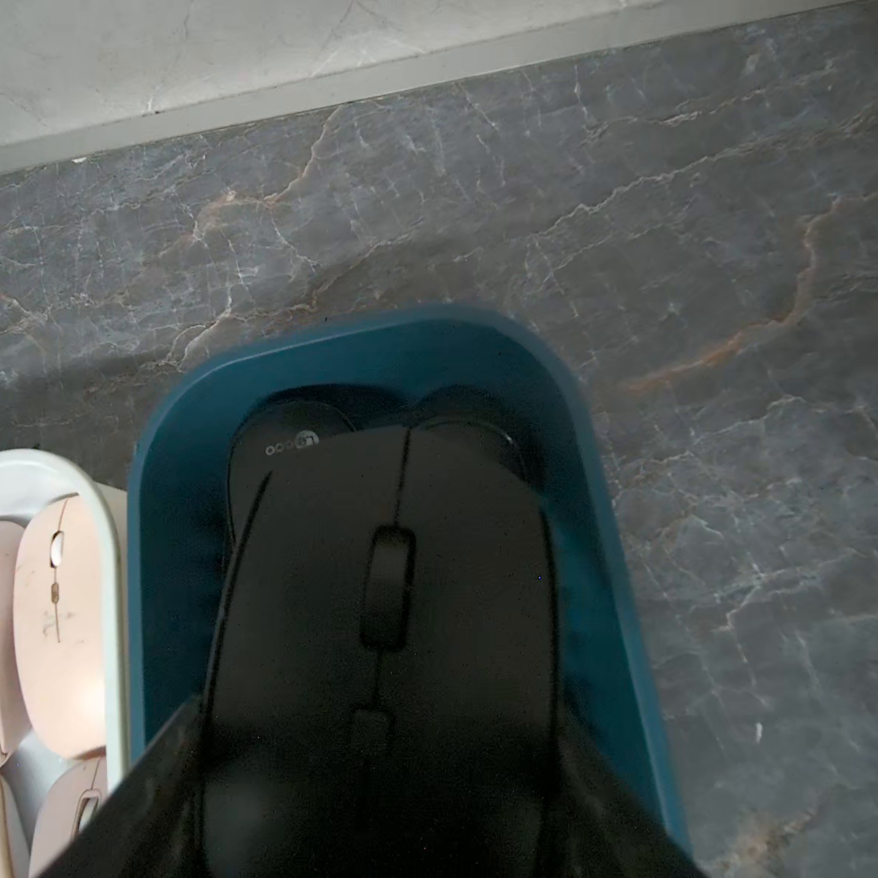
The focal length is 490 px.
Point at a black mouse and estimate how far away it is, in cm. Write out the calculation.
Location: (380, 726)
Edges: (213, 651), (557, 651)
Span in pixels = 557 − 213 = 344 px
Real span ≈ 5.2 cm
Distance = focal length × real span ÷ span in pixels = 490 × 5.2 ÷ 344 = 7.4 cm
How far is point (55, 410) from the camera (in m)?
0.27
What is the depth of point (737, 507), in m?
0.20
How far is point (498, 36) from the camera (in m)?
0.27
